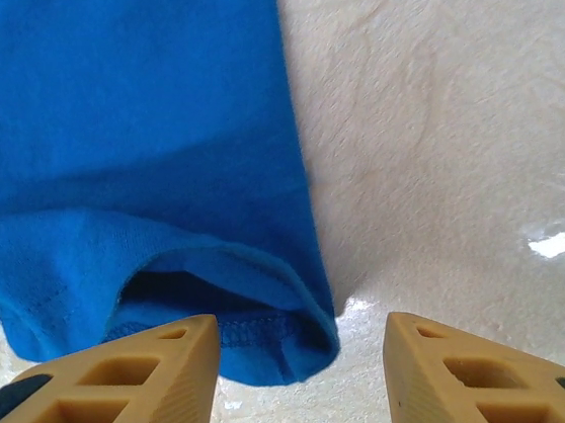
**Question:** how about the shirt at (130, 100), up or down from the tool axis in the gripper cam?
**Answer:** up

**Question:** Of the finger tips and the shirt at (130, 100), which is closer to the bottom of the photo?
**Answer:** the finger tips

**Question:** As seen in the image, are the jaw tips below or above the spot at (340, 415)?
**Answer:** above

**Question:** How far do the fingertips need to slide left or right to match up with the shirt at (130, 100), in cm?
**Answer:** left by 5.4 centimeters

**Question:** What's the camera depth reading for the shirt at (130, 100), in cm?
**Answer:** approx. 12.3 centimeters

